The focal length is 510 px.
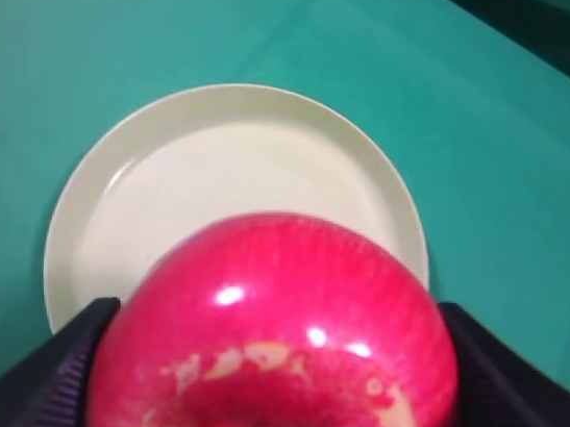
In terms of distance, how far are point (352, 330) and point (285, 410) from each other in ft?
0.053

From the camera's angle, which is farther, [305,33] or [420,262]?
[305,33]

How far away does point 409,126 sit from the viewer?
30.6 cm

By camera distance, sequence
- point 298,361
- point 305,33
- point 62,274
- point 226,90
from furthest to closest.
point 305,33 → point 226,90 → point 62,274 → point 298,361

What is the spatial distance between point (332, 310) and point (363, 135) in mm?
207

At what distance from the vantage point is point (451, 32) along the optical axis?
0.333 m

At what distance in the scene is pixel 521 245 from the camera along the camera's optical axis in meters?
0.285

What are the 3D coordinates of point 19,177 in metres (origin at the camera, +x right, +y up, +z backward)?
(-0.145, 0.020, -0.279)

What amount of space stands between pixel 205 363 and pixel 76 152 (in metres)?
0.239

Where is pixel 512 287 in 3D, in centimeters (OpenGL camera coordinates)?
(11.9, -3.9, -27.6)

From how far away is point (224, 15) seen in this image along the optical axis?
327 mm

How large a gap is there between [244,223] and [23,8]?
30.2cm

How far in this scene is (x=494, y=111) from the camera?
314mm

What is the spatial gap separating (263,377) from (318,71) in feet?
0.864

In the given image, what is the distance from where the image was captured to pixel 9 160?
282mm

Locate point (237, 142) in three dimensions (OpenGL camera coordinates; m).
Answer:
(-0.027, 0.041, -0.290)

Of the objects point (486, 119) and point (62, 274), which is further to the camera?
point (486, 119)

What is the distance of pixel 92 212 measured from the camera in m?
0.263

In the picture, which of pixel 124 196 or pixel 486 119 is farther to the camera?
pixel 486 119

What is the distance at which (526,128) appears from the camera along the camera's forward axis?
31.2 centimetres

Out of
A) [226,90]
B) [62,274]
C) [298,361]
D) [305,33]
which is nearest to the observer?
[298,361]

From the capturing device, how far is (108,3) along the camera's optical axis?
0.324m

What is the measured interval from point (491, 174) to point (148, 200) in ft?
0.635
